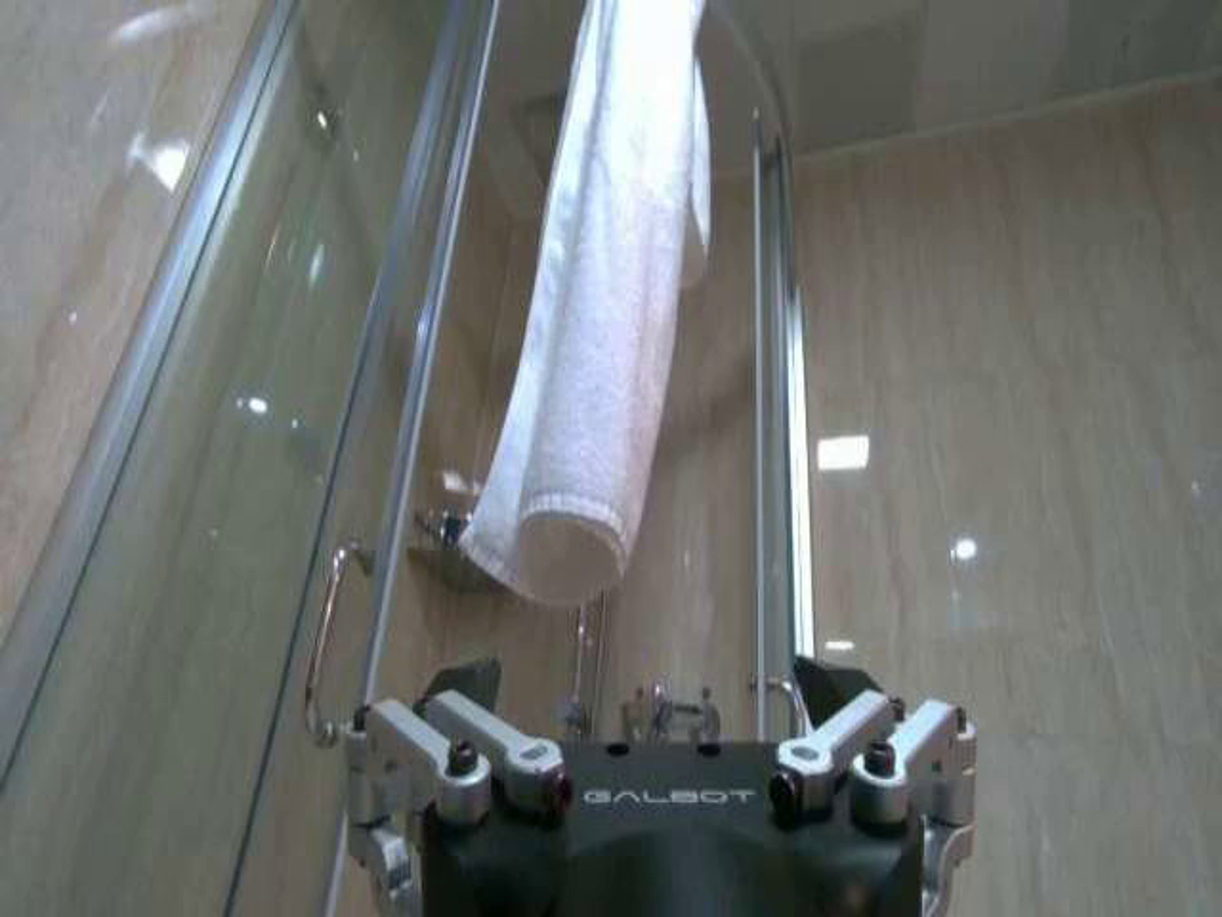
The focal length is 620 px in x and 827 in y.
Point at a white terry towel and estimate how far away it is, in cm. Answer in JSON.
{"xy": [554, 526], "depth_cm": 56.8}
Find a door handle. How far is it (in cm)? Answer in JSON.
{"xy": [325, 730], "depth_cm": 58.4}
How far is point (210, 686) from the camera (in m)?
0.839
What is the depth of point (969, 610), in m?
1.216
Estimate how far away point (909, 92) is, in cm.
162.1
